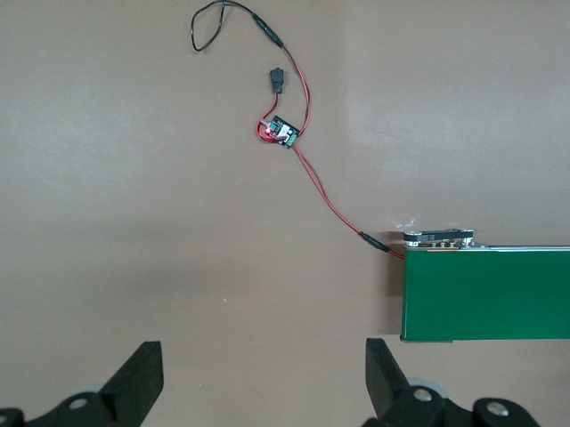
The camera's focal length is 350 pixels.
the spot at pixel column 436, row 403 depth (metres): 0.10
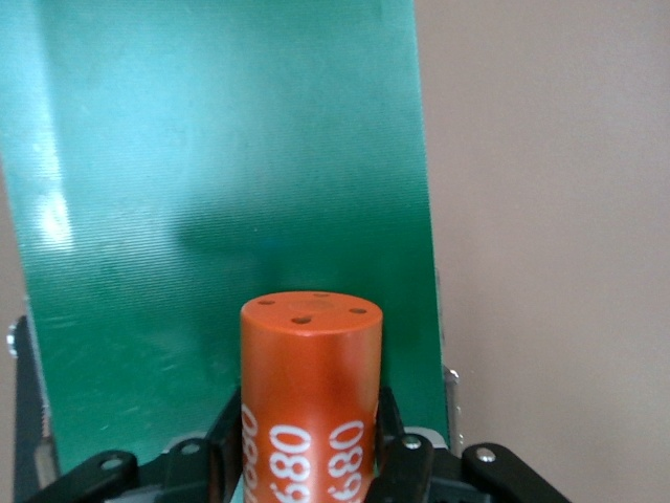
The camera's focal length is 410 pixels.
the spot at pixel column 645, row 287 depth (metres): 0.26
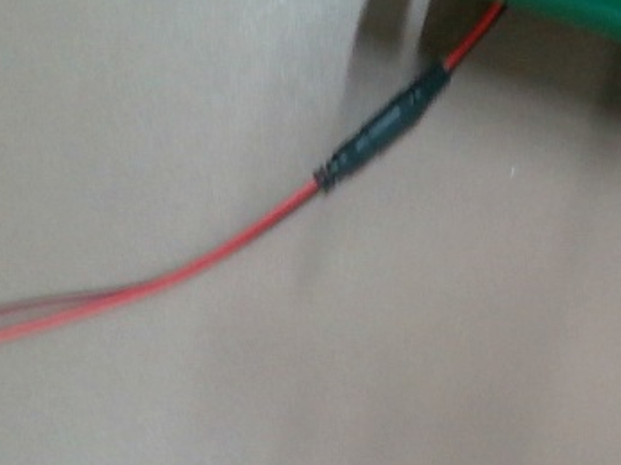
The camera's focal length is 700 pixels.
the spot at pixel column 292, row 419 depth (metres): 0.26
